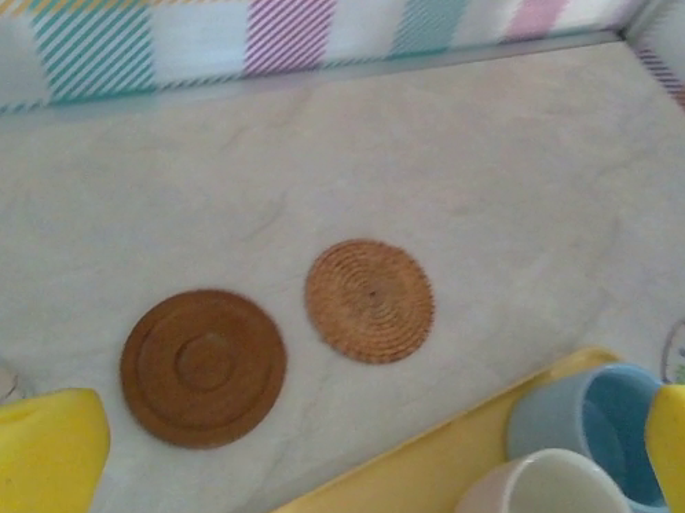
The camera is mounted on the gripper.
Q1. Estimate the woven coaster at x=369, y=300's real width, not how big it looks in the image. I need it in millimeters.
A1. 106

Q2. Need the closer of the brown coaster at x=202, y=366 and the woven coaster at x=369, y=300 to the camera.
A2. brown coaster

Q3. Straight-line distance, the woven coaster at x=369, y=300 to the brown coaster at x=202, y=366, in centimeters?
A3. 13.6

